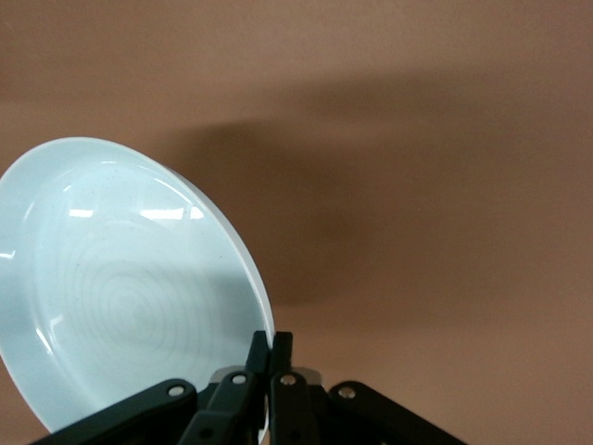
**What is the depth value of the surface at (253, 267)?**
About 15.1 cm.

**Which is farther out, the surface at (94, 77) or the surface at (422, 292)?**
The surface at (422, 292) is further.

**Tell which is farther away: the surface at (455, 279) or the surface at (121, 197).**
The surface at (455, 279) is farther.

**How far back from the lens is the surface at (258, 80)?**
It's about 29.1 cm away.

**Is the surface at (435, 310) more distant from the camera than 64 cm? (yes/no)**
No.

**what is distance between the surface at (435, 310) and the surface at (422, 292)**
My estimate is 2.7 cm.

